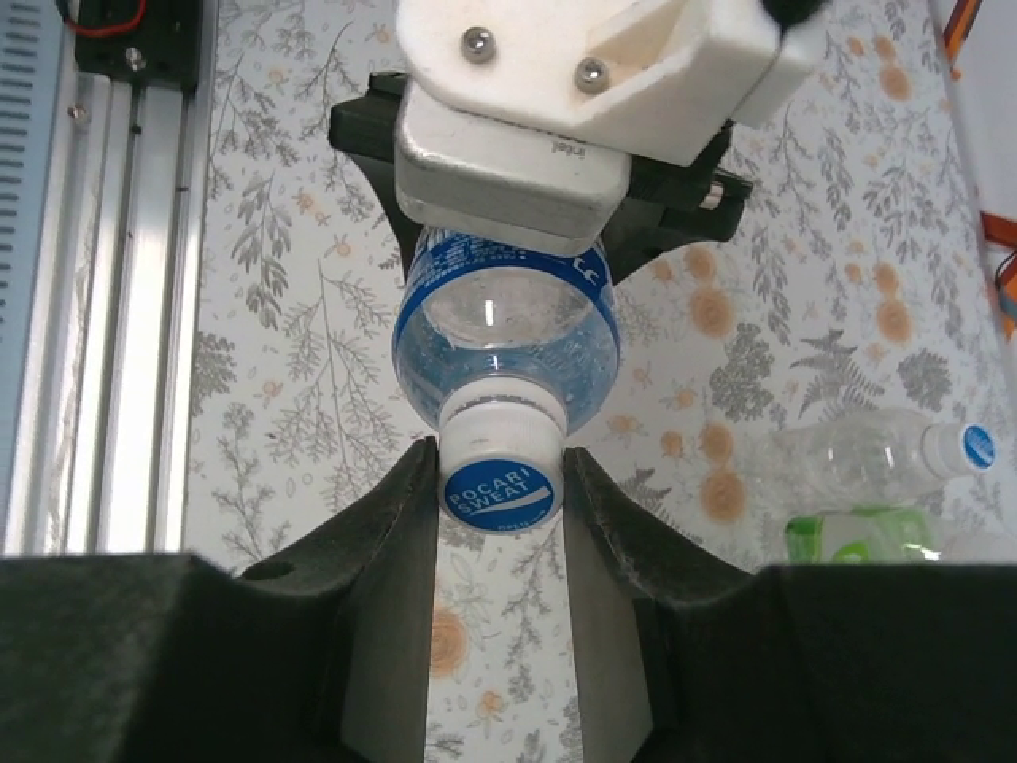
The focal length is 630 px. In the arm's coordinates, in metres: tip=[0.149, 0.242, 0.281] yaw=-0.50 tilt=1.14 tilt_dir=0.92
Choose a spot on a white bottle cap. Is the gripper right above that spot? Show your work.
White bottle cap: at (501, 479)
Where the gripper would land: (504, 459)
Error right in the image ≈ -0.003 m
Error up in the image ≈ -0.005 m
Image right, in the arm's axes = (cos(yaw), sin(yaw)) = (cos(-0.50), sin(-0.50)) = (0.878, -0.479)
Image up, in the arm's axes = (-sin(yaw), cos(yaw)) = (0.479, 0.878)
Move = error right × image right + error up × image up = -0.003 × (0.878, -0.479) + (-0.005) × (0.479, 0.878) = (-0.005, -0.003) m
Target = tip + move = (0.149, 0.242) + (-0.005, -0.003) = (0.144, 0.239) m
Length of the move = √((-0.005)² + (-0.003)²) = 0.006 m
Lined up (within 0.02 m)? 0.006 < 0.02, so yes
